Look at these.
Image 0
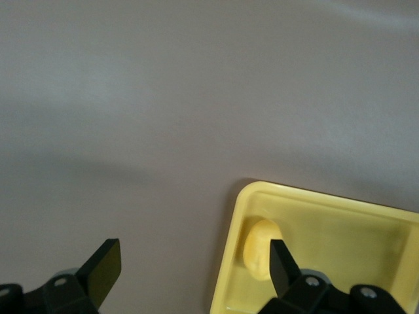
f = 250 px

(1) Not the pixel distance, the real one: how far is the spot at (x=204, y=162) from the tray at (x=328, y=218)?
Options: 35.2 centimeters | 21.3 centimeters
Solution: 21.3 centimeters
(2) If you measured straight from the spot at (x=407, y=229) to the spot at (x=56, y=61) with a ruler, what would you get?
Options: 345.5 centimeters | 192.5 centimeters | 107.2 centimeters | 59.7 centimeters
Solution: 59.7 centimeters
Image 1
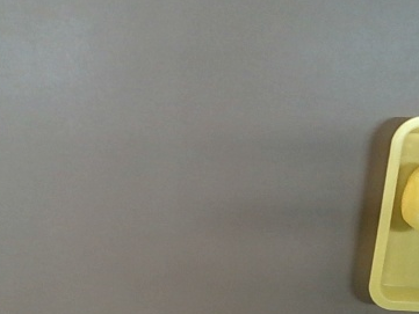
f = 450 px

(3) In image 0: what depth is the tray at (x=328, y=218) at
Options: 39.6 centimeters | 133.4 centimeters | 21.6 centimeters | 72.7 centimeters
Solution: 39.6 centimeters
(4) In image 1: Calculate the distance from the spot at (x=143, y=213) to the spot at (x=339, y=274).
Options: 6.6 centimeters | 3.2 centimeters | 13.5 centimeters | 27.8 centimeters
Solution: 27.8 centimeters
